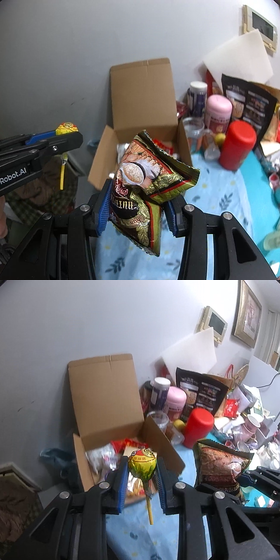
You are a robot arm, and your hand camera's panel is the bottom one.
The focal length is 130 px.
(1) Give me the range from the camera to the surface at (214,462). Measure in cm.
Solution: 12.3 cm.
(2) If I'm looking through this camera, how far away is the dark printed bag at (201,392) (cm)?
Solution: 51.8 cm.
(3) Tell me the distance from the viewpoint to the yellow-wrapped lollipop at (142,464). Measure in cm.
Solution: 10.0 cm.
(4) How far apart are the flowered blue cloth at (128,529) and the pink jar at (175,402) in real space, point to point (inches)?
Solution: 19.0 in.
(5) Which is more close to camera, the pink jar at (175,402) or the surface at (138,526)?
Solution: The surface at (138,526).
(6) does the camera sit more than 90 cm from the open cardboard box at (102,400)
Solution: No.
